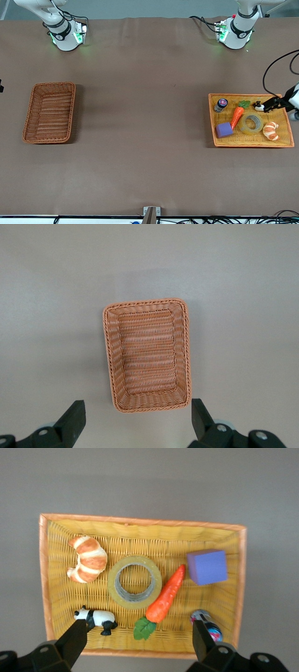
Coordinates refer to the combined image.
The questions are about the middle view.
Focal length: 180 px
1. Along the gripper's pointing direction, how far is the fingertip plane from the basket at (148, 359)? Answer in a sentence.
The along-axis distance from the fingertips to the basket at (148, 359) works out to 42.8 centimeters.
